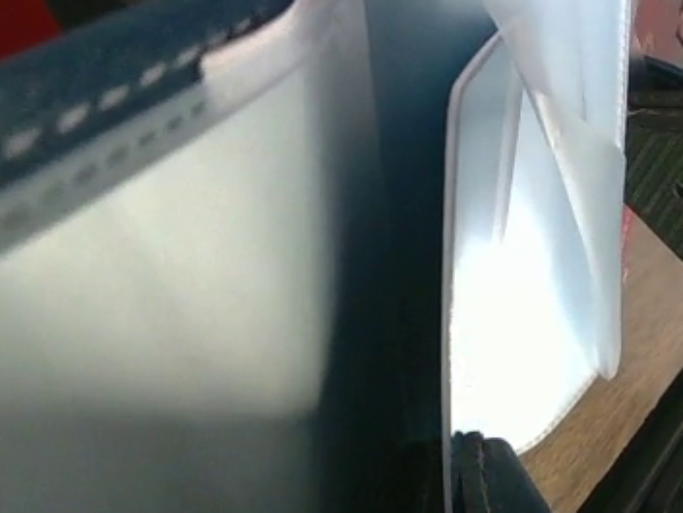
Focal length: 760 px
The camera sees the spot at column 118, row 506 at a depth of 2.4 in.
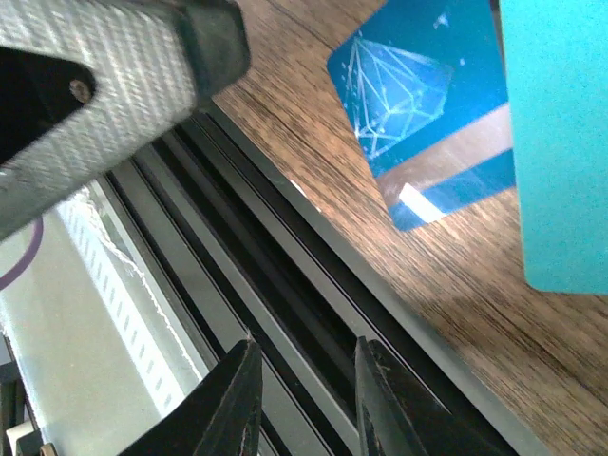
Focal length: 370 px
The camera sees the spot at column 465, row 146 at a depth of 3.3 in.
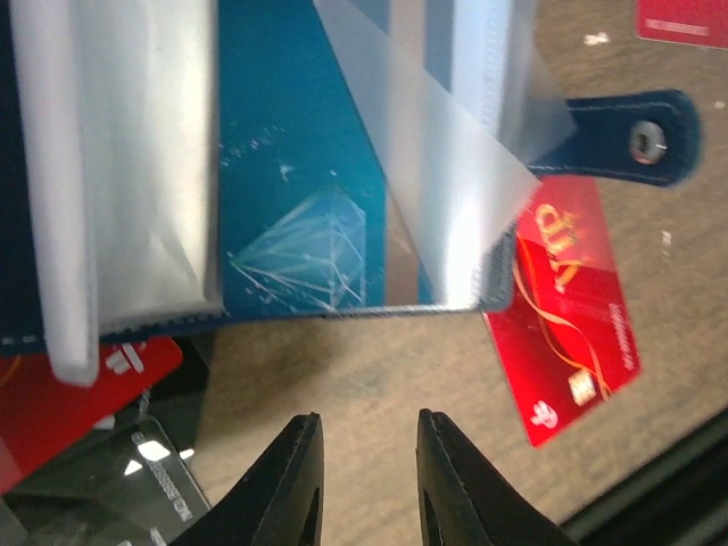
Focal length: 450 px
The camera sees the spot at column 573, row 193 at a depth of 5.7 in.
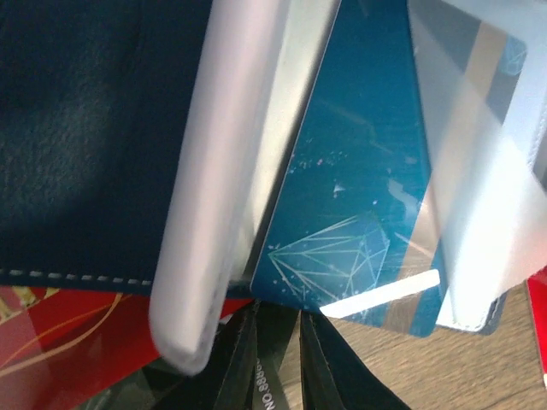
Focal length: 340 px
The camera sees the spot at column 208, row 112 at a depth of 2.6 in.
